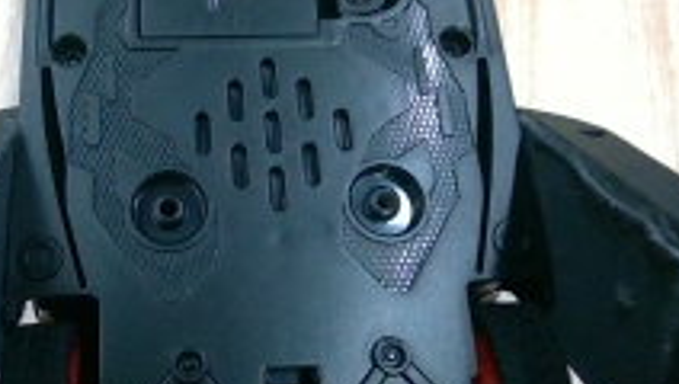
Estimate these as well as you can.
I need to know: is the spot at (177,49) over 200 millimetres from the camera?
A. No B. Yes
A
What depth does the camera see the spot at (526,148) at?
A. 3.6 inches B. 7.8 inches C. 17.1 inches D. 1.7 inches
A
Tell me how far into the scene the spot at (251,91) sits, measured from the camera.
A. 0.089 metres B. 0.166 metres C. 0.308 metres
A
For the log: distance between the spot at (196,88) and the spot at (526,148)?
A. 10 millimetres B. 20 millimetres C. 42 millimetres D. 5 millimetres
C
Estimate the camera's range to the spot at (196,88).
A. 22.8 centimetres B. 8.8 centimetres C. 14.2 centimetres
B
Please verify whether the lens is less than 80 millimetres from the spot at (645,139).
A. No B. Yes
A
